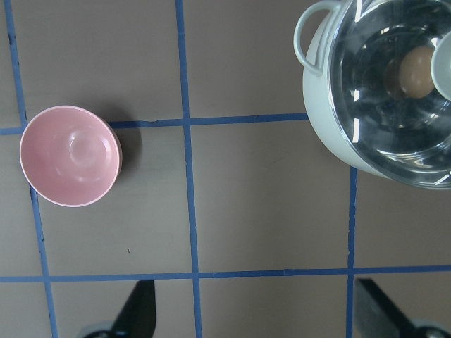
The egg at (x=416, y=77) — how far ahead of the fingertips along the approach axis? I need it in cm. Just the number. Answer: 23.6
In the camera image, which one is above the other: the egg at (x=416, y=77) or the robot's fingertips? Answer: the egg at (x=416, y=77)
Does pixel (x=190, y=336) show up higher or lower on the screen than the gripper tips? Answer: lower
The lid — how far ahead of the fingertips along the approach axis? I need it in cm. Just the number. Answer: 26.7
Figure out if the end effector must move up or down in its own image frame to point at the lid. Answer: up
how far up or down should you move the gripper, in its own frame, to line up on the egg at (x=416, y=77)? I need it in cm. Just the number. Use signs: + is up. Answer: 14.3
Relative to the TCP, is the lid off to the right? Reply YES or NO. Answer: YES
